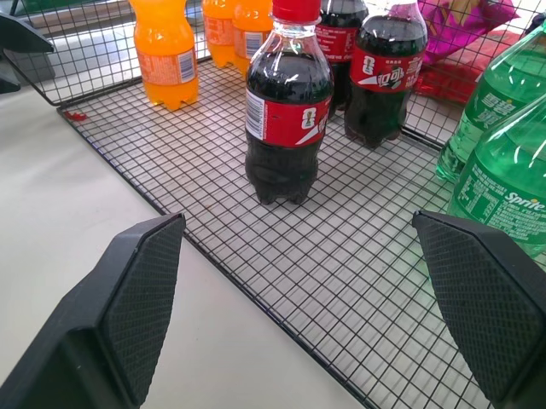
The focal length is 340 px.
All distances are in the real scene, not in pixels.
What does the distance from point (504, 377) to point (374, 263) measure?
19.0cm

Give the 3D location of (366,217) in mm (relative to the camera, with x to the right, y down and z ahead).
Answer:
(82, 12, 286)

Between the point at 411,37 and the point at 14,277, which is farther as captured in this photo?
the point at 411,37

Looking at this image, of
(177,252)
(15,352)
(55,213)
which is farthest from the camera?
(55,213)

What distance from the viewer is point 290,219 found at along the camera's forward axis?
281 mm

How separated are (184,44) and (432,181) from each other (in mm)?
284

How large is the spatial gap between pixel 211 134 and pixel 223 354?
234 millimetres

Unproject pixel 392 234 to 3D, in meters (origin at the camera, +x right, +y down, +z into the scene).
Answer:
(0.099, 0.025, 0.273)

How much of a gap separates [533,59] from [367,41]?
0.393 feet

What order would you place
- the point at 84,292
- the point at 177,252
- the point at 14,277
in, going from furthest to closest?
the point at 14,277 > the point at 177,252 > the point at 84,292

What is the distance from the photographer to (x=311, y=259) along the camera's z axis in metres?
0.253

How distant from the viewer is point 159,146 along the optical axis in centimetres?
34.2

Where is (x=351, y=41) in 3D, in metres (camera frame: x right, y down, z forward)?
(0.078, -0.156, 0.322)

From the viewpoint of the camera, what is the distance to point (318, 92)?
0.226 meters

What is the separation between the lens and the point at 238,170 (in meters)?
0.322

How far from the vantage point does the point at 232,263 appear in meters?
0.247

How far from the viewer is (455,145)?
297mm

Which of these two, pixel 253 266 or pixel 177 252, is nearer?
pixel 177 252

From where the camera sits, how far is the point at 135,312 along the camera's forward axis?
0.218ft

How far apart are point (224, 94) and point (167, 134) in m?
0.107

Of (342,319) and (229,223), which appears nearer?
(342,319)

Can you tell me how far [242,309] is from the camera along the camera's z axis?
22.2 cm

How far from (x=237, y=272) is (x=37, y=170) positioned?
0.217 metres
